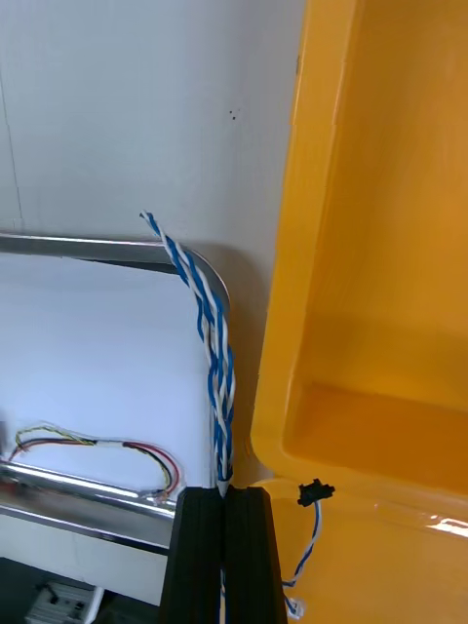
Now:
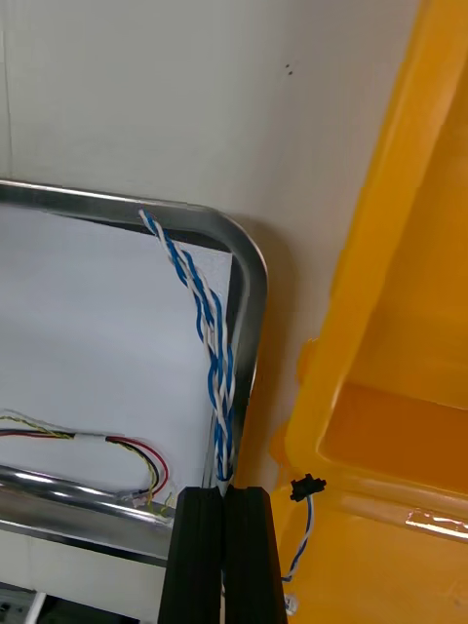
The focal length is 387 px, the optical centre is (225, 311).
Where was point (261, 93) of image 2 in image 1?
[212, 137]
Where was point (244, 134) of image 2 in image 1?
[202, 173]
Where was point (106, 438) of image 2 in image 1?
[124, 443]
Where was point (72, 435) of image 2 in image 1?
[95, 442]
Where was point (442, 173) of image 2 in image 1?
[381, 188]
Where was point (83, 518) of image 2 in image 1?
[111, 515]
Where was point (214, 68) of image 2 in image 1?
[170, 122]
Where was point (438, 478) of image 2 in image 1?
[397, 470]
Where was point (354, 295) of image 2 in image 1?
[283, 311]
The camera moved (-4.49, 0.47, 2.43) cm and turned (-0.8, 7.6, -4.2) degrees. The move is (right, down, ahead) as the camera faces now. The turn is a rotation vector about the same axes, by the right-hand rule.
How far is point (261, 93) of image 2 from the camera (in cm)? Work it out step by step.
In image 1: (212, 137)
Lens distortion: small
With the camera's turn undone = (212, 137) rotated by (0.8, -7.6, 4.2) degrees = (173, 126)
Parallax in x = 173 - 261 = -88 px
Pixels from centre = 173 - 225 = -52 px
Depth = (focal length × move right - pixels from centre × move ahead) / parallax = (387 × (-4.49) - (-52) × 2.43) / (-88) = (-1737.63 - (-126.36)) / (-88) = -1611.27 / (-88) = 18.3 cm
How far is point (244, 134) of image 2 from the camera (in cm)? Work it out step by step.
In image 1: (202, 173)
Lens distortion: small
With the camera's turn undone = (202, 173) rotated by (0.8, -7.6, 4.2) degrees = (160, 161)
Parallax in x = 160 - 244 = -84 px
Pixels from centre = 160 - 225 = -65 px
Depth = (focal length × move right - pixels from centre × move ahead) / parallax = (387 × (-4.49) - (-65) × 2.43) / (-84) = (-1737.63 - (-157.95)) / (-84) = -1579.68 / (-84) = 18.8 cm
